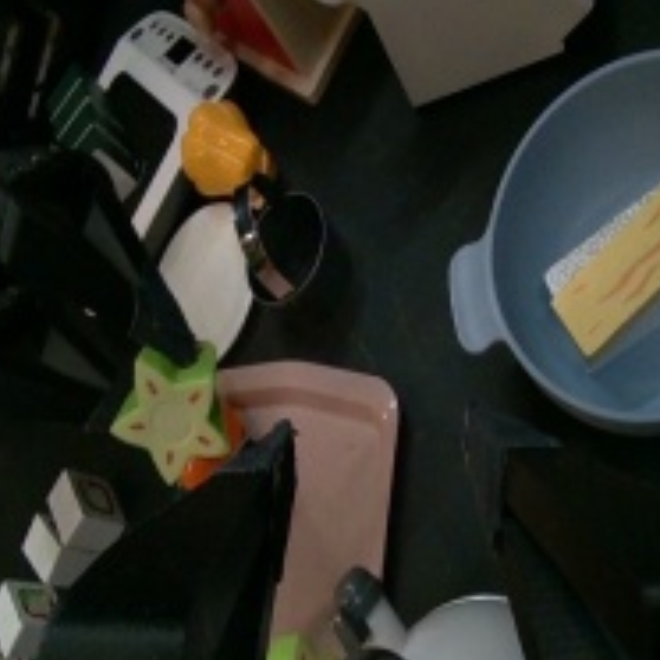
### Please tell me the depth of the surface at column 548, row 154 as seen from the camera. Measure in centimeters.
around 26.0 cm

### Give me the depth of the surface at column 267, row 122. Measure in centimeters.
around 42.8 cm

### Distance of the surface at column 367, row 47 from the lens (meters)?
around 0.397 m

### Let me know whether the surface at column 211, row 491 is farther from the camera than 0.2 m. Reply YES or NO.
NO

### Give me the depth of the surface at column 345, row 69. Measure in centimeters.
around 40.2 cm

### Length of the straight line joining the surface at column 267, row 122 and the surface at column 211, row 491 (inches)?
around 13.9 in

